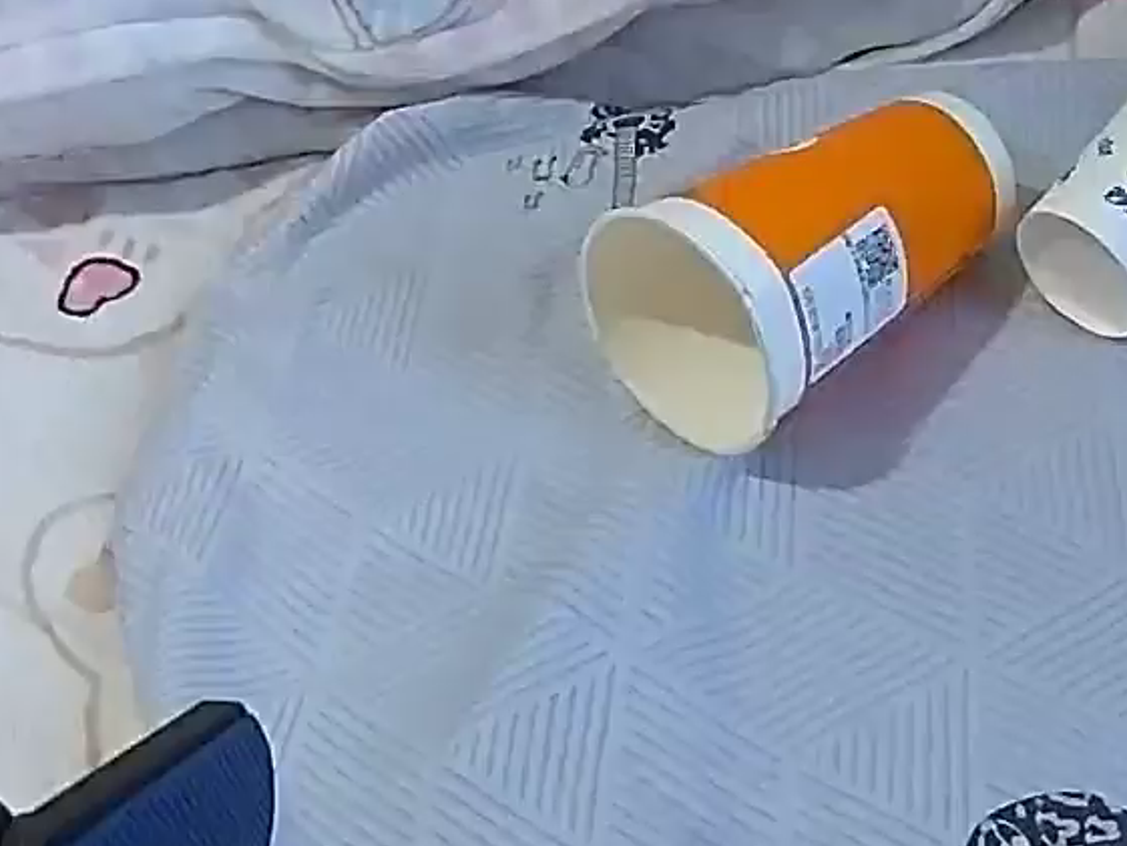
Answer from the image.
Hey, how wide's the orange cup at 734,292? 67 mm
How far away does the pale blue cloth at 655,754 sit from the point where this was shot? That's 405 mm.
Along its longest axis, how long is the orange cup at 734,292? 147 mm, roughly.
